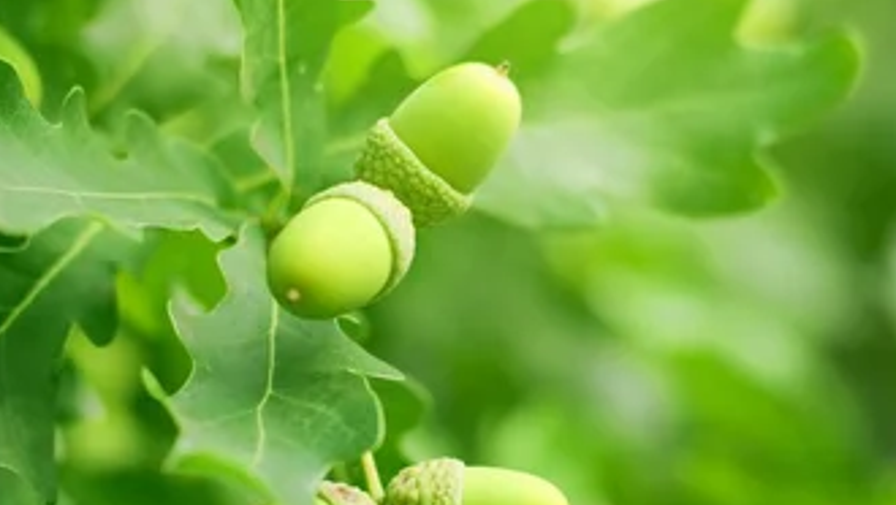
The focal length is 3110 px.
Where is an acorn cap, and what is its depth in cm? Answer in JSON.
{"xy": [408, 177], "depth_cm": 41.4}
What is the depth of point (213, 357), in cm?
40.0
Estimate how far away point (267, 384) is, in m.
0.397
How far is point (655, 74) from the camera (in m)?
0.488
